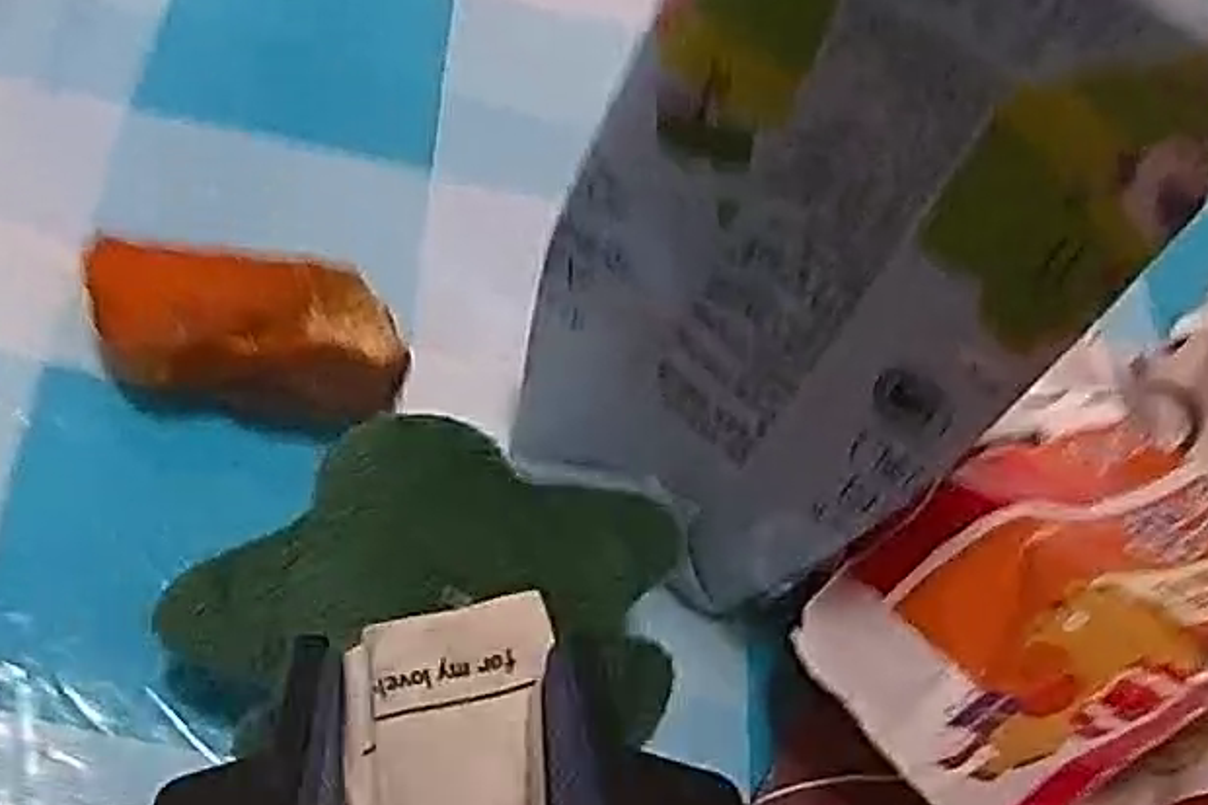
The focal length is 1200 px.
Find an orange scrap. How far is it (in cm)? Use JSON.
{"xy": [240, 318], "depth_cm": 16.3}
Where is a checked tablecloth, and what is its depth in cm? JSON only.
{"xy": [90, 41], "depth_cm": 20.5}
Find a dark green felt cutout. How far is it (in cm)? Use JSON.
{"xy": [421, 519], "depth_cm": 13.5}
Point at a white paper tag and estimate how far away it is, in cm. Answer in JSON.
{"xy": [445, 763], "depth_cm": 11.9}
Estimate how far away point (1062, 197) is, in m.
0.105
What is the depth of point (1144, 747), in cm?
10.3
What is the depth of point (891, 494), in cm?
14.4
